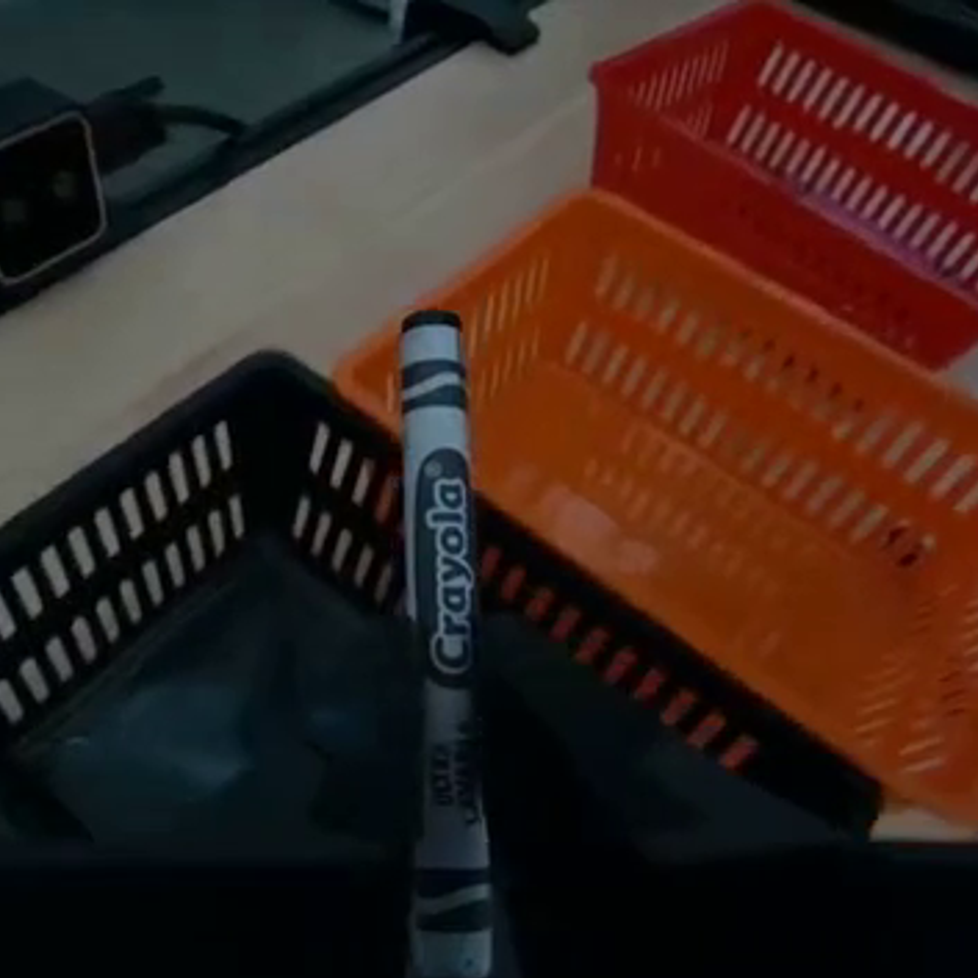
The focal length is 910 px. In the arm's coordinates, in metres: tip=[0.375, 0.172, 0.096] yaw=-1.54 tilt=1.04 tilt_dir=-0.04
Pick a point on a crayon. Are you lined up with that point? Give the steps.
Crayon: at (436, 624)
Going straight down, the gripper lands at: (446, 654)
Gap right in the image ≈ -0.003 m
Gap up in the image ≈ -0.002 m
Image right, in the arm's axes = (cos(yaw), sin(yaw)) = (cos(-1.54), sin(-1.54)) = (0.031, -1.000)
Image up, in the arm's axes = (-sin(yaw), cos(yaw)) = (1.000, 0.031)
Move = gap right × image right + gap up × image up = -0.003 × (0.031, -1.000) + (-0.002) × (1.000, 0.031) = (-0.002, 0.003) m
New position = tip + move = (0.375, 0.172) + (-0.002, 0.003) = (0.373, 0.175) m
Length of the move = √((-0.002)² + 0.003²) = 0.004 m
Lined up (within 0.02 m)? 0.004 < 0.02, so yes
